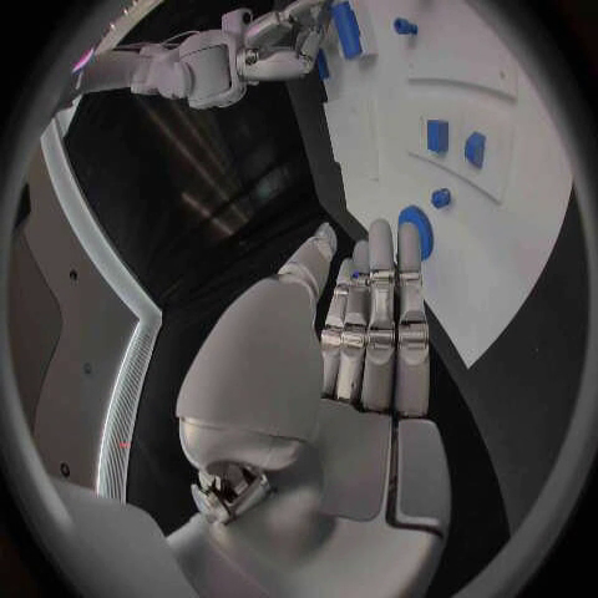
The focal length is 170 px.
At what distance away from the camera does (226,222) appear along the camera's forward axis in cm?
105.1

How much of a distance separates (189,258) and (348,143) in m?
1.331

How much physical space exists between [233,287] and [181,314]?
615 mm

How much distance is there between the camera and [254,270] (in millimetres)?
1182

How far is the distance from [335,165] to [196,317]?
132.7 cm

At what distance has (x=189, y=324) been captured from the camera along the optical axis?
1.204 metres

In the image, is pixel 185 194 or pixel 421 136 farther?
pixel 185 194

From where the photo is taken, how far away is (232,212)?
101.5 cm

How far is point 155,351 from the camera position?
1213mm

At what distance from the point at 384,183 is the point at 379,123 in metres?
0.076

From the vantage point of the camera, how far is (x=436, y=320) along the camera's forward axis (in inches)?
8.82

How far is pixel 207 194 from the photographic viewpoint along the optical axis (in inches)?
34.39

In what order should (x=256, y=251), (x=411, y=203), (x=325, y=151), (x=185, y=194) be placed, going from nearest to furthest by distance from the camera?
1. (x=411, y=203)
2. (x=325, y=151)
3. (x=185, y=194)
4. (x=256, y=251)

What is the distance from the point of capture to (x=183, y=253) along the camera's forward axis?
1105mm

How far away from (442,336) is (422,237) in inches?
5.71

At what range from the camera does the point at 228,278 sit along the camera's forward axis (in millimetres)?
1265

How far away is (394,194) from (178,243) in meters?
1.350

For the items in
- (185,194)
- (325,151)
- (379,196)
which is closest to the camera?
(379,196)

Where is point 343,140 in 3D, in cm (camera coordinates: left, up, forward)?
(-7.6, 24.1, 25.8)

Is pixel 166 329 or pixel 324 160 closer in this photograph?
pixel 324 160

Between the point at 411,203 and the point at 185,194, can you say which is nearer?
the point at 411,203

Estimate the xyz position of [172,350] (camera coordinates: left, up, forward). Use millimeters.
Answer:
(1084, -334, 1146)

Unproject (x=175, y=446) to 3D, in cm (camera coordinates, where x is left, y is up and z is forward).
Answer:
(86.1, -79.0, 78.4)
